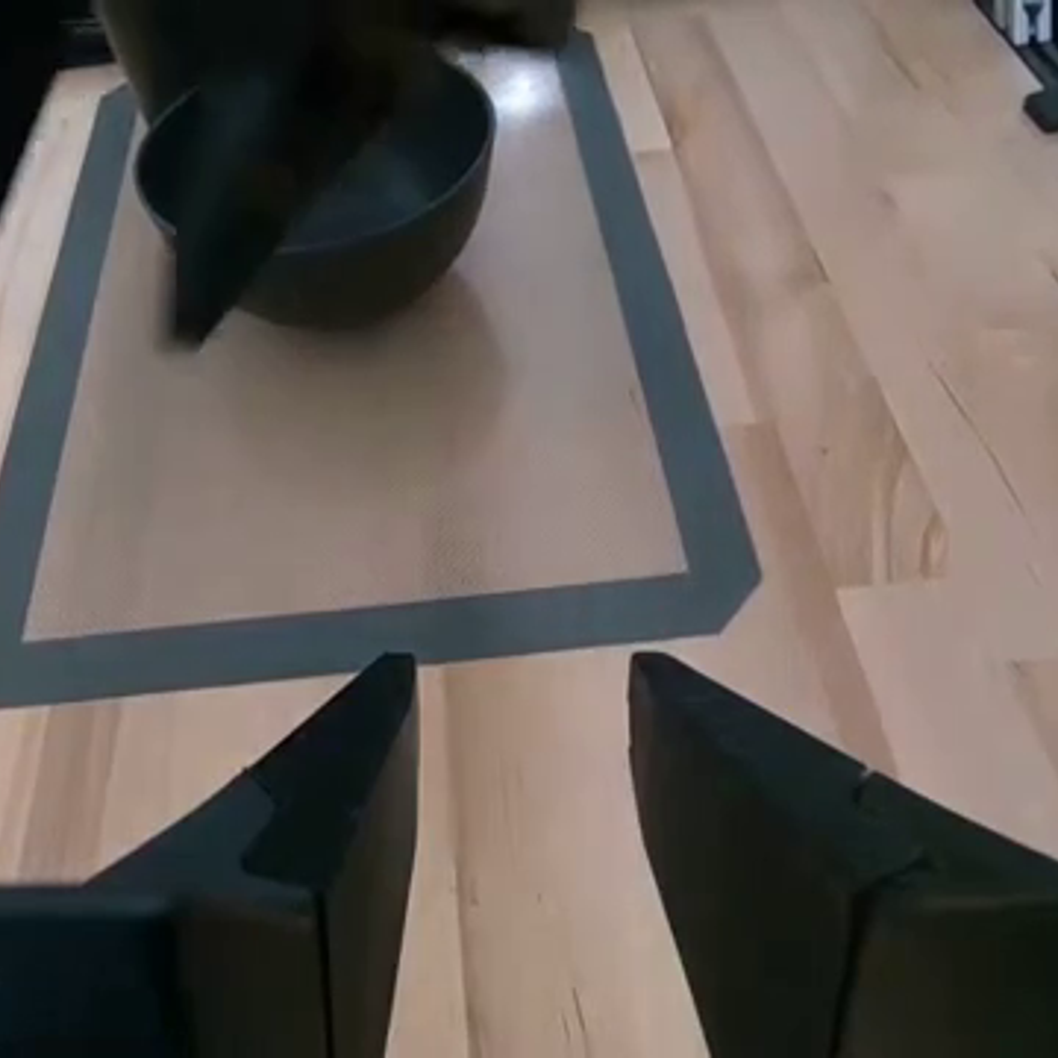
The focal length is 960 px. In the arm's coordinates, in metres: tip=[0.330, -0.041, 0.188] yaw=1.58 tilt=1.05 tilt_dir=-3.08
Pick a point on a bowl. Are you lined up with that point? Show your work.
Bowl: pixel (321, 189)
Going straight down, the gripper lands: below the image
Offset right in the image ≈ -0.038 m
Offset up in the image ≈ 0.134 m
Image right, in the arm's axes = (cos(yaw), sin(yaw)) = (cos(1.58), sin(1.58)) = (-0.009, 1.000)
Image up, in the arm's axes = (-sin(yaw), cos(yaw)) = (-1.000, -0.009)
Move = offset right × image right + offset up × image up = -0.038 × (-0.009, 1.000) + 0.134 × (-1.000, -0.009) = (-0.134, -0.039) m
Target = tip + move = (0.330, -0.041) + (-0.134, -0.039) = (0.196, -0.080) m
Distance to move = √((-0.134)² + (-0.039)²) = 0.140 m
Lined up (within 0.02 m)? 0.140 ≥ 0.02, so no
